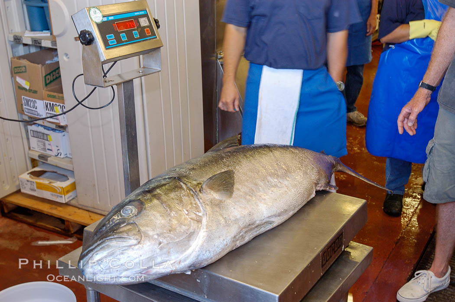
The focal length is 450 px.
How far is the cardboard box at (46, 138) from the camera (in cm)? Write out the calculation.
Endpoints: (28, 136), (70, 146)
True size ≈ 30.5 cm
Apparent size = √((70 − 28)² + (146 − 136)²) = 43 px
Distance from the camera = focal length × true size / apparent size = 450 × 30.5 / 43 = 319.2 cm
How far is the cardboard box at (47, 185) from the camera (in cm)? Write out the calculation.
Endpoints: (18, 177), (76, 192)
True size ≈ 41.8 cm
Apparent size = √((76 − 18)² + (192 − 177)²) = 60 px
Distance from the camera = focal length × true size / apparent size = 450 × 41.8 / 60 = 313.5 cm
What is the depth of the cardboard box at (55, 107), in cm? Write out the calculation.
Endpoints: (55, 85), (62, 125)
True size ≈ 27.1 cm
Apparent size = √((62 − 55)² + (125 − 85)²) = 41 px
Distance from the camera = focal length × true size / apparent size = 450 × 27.1 / 41 = 297.4 cm
